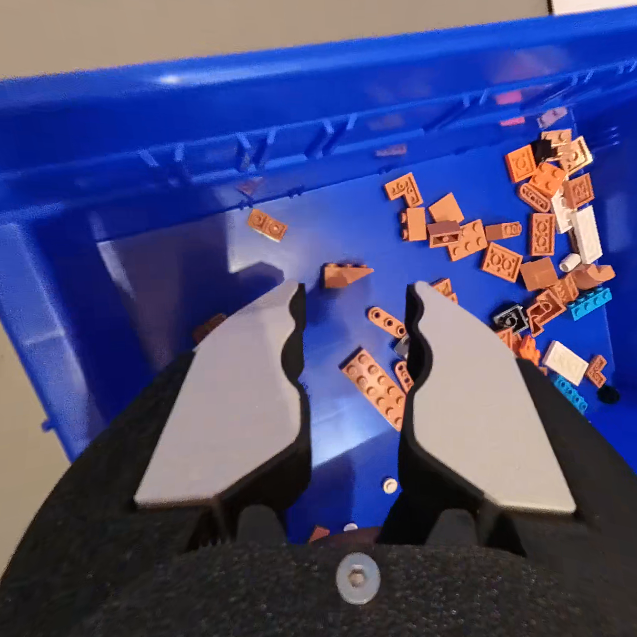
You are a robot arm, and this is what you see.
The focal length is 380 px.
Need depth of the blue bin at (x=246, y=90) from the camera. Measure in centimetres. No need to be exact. roughly 8 centimetres
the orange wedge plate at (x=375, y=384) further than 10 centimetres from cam yes
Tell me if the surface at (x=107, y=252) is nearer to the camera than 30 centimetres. yes
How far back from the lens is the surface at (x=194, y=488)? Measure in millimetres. roughly 67 millimetres
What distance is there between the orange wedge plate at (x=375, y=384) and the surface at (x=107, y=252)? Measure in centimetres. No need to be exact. roughly 13 centimetres
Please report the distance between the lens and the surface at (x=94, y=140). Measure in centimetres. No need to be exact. roughly 9 centimetres
